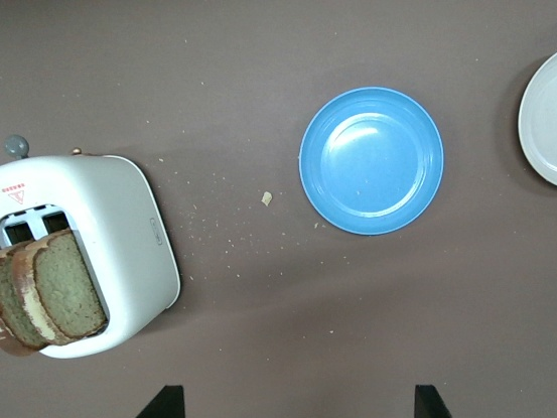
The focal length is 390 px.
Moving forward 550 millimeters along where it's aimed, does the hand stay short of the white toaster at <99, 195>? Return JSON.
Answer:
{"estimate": false}
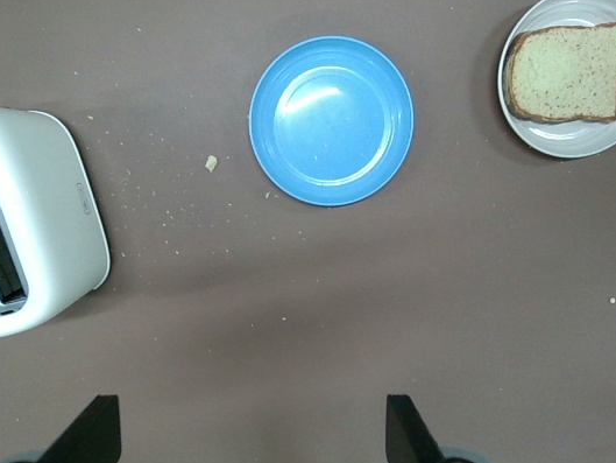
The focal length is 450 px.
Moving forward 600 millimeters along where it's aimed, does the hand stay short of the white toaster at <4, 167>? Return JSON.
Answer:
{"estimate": false}
